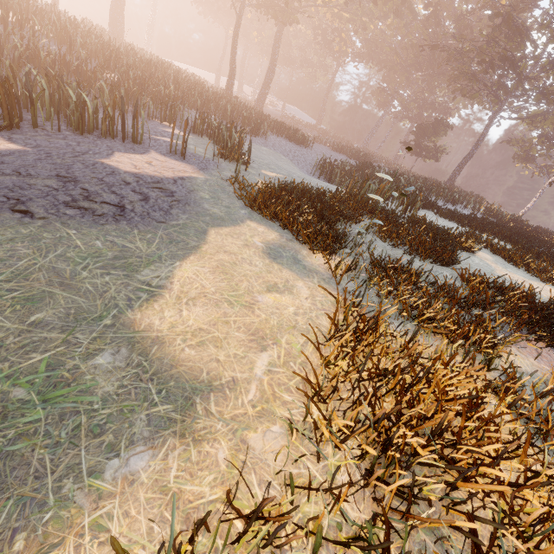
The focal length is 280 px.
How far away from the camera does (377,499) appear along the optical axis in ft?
6.48

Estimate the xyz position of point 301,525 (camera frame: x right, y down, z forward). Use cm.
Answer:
(16, 160, 179)

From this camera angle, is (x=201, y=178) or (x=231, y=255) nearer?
(x=231, y=255)

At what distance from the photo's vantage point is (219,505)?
5.71ft

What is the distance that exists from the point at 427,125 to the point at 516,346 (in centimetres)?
4238

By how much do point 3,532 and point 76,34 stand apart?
74.4 feet

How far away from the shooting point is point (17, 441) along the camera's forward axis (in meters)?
1.70

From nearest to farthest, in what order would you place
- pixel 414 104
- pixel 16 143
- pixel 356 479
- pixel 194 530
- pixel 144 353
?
pixel 194 530 → pixel 356 479 → pixel 144 353 → pixel 16 143 → pixel 414 104

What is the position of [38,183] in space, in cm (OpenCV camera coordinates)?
(-389, -152, 452)

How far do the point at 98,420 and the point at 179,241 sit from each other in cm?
291

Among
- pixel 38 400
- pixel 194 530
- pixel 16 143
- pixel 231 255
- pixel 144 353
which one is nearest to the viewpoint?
pixel 194 530

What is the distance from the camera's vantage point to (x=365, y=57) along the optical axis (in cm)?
4991

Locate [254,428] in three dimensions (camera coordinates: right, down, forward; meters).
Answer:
(-0.18, 1.22, 2.22)

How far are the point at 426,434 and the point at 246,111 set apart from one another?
2560cm

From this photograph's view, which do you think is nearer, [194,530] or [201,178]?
[194,530]

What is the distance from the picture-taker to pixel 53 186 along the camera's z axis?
4602 millimetres

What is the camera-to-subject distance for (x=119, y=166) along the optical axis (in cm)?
640

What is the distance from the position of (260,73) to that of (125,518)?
249 ft

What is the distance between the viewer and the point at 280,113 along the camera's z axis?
58.5 m

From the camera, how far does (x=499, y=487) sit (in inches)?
78.9

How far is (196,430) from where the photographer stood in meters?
2.08

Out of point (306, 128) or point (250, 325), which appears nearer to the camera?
point (250, 325)

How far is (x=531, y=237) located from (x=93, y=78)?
82.8 ft
